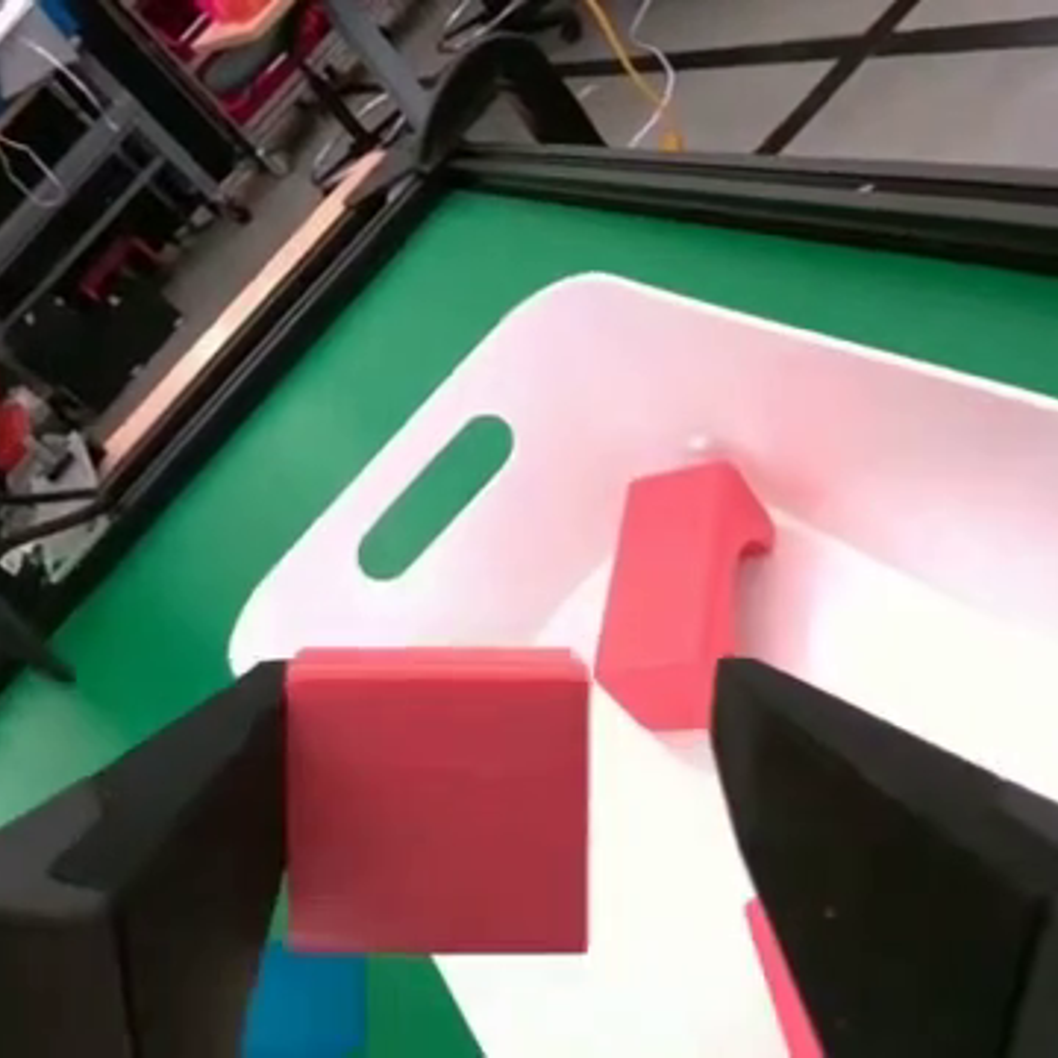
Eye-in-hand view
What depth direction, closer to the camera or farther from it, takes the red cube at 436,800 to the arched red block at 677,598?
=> farther
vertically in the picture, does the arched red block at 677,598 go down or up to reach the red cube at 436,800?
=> down
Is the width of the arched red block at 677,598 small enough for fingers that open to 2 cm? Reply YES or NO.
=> NO
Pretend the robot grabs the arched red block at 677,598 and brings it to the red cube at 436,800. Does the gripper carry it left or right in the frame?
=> left
